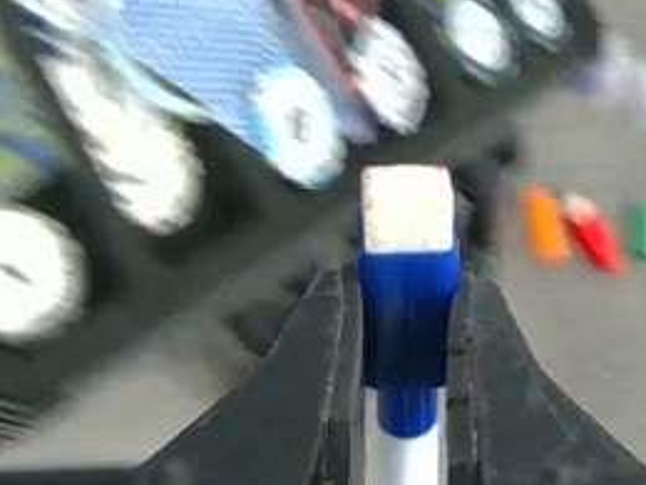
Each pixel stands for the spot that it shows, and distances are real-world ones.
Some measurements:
Pixel (165, 426) and pixel (147, 237) sit about 7 cm from each other.
Pixel (443, 195) and pixel (498, 38) sit about 30 cm from each other.
Pixel (433, 21) and pixel (587, 225) sit about 15 cm from each other.
The distance between the camera and pixel (498, 38) comes out to 43 cm.
In terms of distance to the camera, between pixel (321, 317) and pixel (433, 21) the larger belongs to pixel (433, 21).
Pixel (443, 195) lies at roughly 14 cm from the camera.
